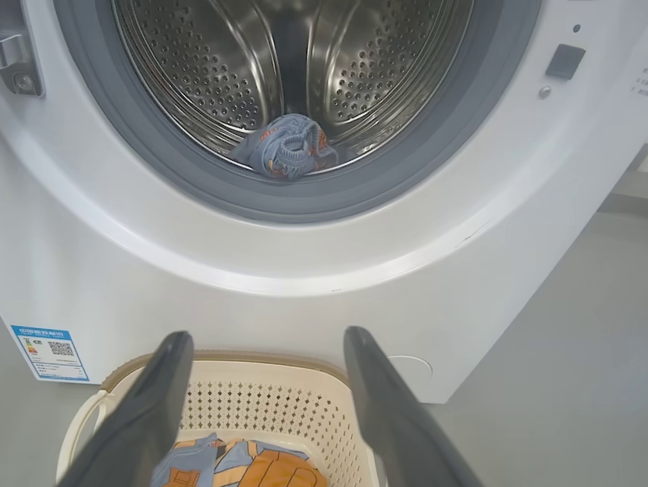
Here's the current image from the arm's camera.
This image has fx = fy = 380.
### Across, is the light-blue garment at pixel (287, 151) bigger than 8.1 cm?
Nope

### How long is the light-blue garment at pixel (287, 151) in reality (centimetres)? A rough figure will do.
9 cm

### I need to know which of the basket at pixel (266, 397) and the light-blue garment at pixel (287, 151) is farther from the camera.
The basket

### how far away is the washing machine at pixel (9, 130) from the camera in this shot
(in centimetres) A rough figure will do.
29 cm

